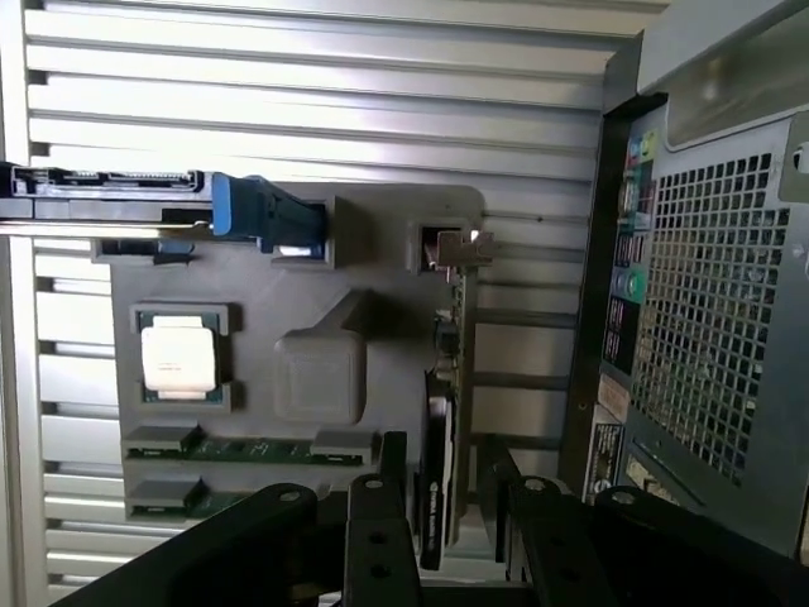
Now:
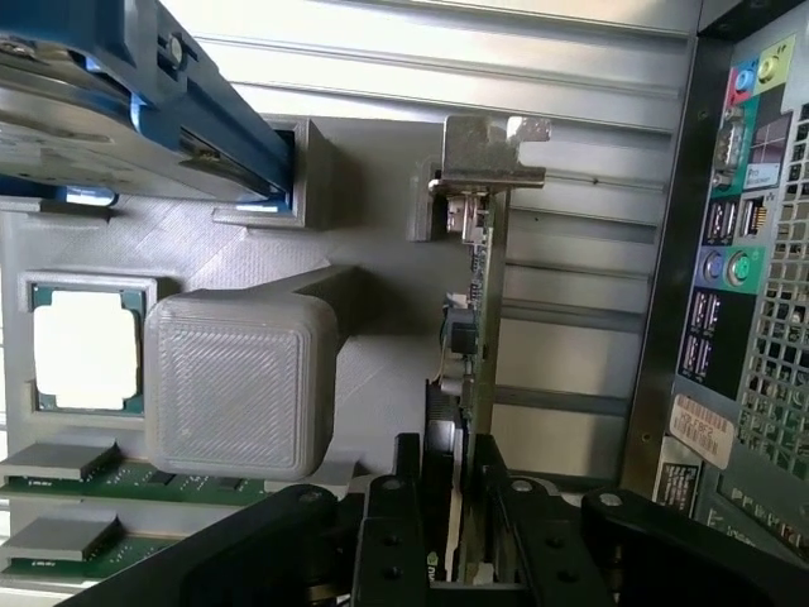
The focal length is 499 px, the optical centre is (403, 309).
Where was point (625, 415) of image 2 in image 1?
[566, 389]
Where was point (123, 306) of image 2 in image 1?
[203, 325]
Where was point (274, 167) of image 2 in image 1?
[313, 232]
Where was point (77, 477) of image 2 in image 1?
[178, 447]
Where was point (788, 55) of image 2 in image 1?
[654, 140]
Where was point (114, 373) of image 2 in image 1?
[199, 374]
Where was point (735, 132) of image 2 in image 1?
[629, 187]
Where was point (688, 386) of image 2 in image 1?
[607, 367]
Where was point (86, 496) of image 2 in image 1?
[185, 460]
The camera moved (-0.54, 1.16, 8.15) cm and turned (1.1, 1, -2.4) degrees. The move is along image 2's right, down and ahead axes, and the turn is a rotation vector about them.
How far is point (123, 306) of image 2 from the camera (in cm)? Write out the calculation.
In image 1: (203, 325)
Lens distortion: small
Without the rotation = (203, 325) rotated by (-1.1, -1, 2.4) degrees = (192, 326)
Disparity in x = 192 - 123 = 69 px
Pixels from centre = 192 - 403 = -211 px
Depth = (focal length * move right - pixels from centre * move ahead) / disparity = (499 * (-0.54) - (-211) * 8.15) / 69 = (-269.46 - (-1719.65)) / 69 = 1450.19 / 69 = 21.0 cm
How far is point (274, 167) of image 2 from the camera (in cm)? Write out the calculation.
In image 1: (313, 232)
Lens distortion: small
Without the rotation = (313, 232) rotated by (-1.1, -1, 2.4) degrees = (307, 238)
Disparity in y = 238 - 167 = 71 px
Pixels from centre = 238 - 309 = -71 px
Depth = (focal length * move down - pixels from centre * move ahead) / disparity = (499 * 1.16 - (-71) * 8.15) / 71 = (578.84 - (-578.65)) / 71 = 1157.49 / 71 = 16.3 cm
